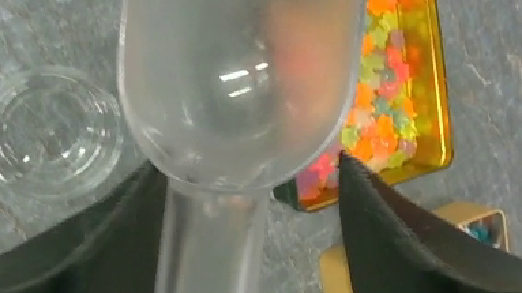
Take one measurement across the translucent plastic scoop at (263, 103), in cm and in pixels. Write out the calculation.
Physical size ≈ 5.6 cm
Edge pixels: (120, 91), (344, 110)
Apparent size = √((344 - 120)² + (110 - 91)²) = 225 px
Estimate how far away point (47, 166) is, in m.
0.374
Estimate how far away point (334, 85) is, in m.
0.134
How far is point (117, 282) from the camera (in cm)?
9.2
